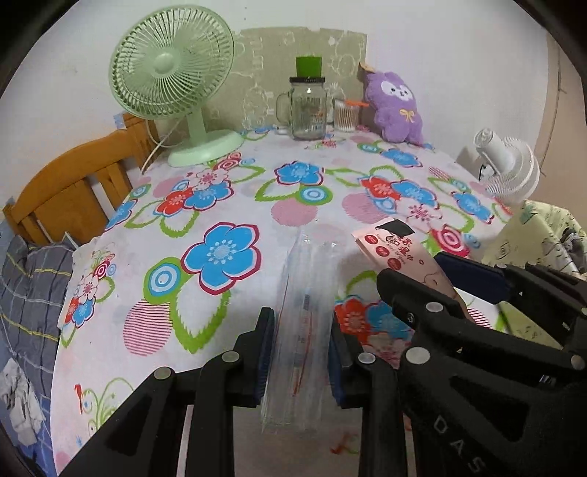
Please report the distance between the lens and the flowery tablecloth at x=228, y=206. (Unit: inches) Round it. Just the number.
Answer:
11
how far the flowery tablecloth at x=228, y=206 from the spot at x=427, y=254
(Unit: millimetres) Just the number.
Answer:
235
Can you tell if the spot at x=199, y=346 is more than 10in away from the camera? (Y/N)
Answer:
N
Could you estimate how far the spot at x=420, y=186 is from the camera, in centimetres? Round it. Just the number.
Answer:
30
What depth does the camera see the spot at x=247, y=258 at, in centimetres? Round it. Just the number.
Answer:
21
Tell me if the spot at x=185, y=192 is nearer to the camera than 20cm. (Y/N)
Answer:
N
